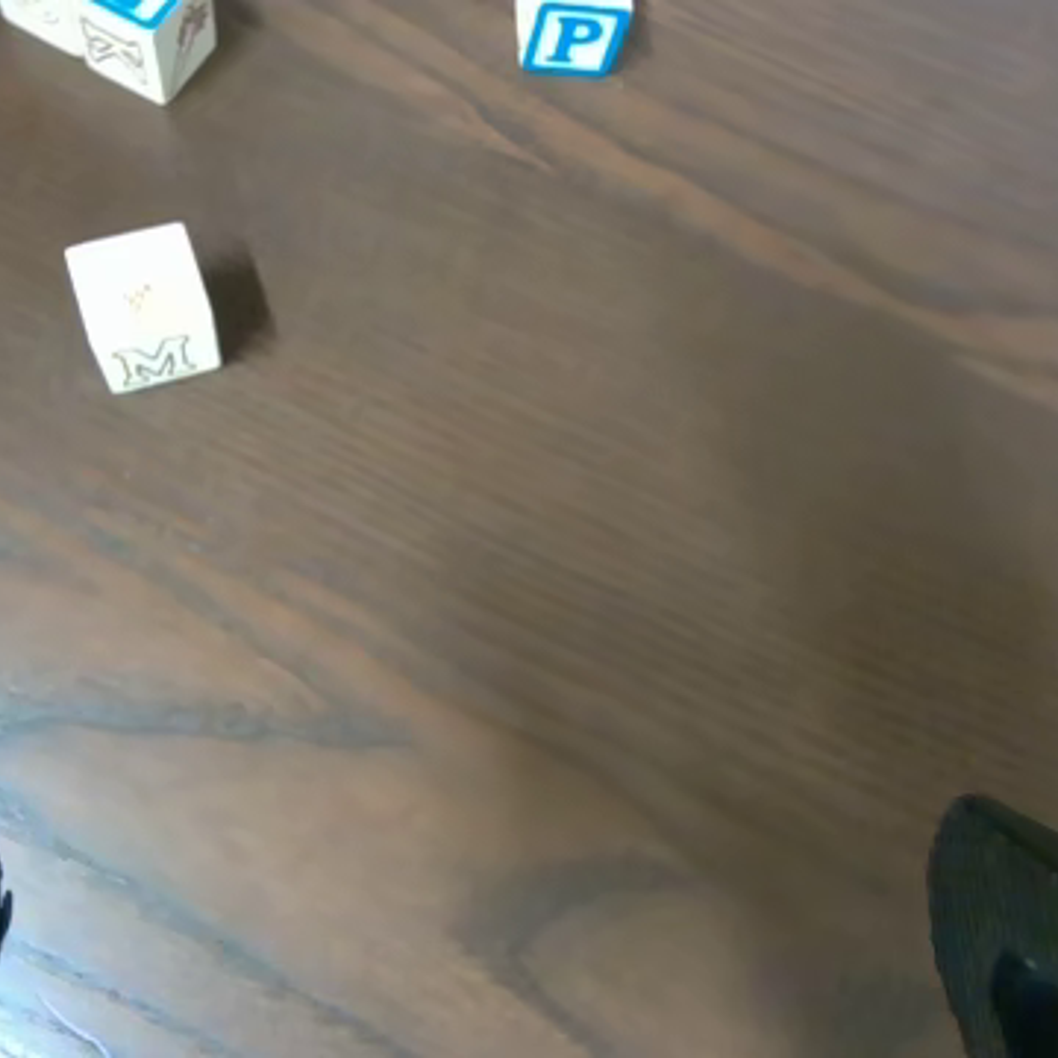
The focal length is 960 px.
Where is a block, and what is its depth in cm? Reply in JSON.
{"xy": [136, 274], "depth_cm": 23.9}
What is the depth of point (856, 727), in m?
0.262
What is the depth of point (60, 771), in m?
0.230
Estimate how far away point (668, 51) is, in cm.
32.3
